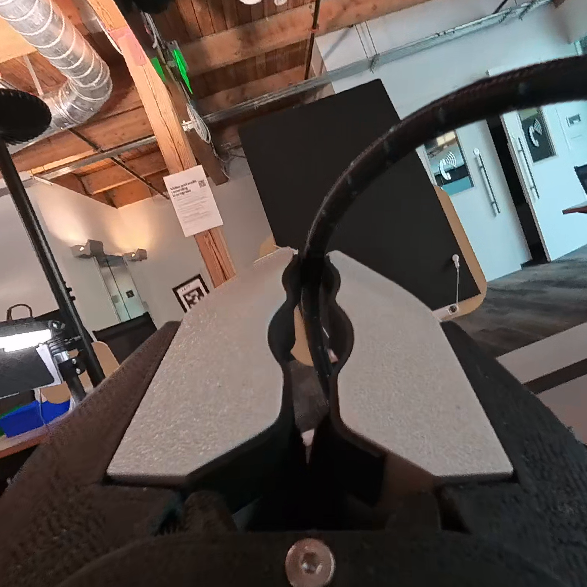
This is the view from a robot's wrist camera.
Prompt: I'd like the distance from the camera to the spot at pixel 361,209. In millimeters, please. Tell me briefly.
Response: 691 millimetres or so.

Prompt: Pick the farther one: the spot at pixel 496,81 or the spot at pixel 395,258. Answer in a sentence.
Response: The spot at pixel 395,258 is the more distant one.

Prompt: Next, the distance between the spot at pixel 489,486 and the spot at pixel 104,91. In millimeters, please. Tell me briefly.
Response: About 3524 millimetres, straight-line.

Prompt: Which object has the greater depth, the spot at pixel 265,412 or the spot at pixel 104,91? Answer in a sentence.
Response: The spot at pixel 104,91, it's more distant.

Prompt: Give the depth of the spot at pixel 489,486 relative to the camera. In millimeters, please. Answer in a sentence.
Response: I'd say 61 millimetres.

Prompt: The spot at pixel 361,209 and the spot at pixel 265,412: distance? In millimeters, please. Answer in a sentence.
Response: It's about 651 millimetres.

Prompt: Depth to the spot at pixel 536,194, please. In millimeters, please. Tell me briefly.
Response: Roughly 4699 millimetres from the viewpoint.

